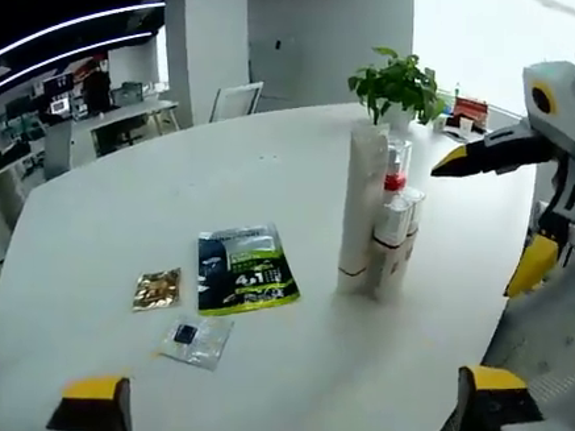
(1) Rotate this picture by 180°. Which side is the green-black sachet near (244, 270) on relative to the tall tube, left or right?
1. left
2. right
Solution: 2
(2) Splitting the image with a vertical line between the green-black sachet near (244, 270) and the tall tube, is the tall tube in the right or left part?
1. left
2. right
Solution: 2
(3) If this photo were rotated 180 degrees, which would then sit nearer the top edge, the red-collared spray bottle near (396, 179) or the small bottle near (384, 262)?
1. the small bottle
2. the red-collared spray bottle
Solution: 1
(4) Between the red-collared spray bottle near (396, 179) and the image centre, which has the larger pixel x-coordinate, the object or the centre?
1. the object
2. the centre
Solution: 1
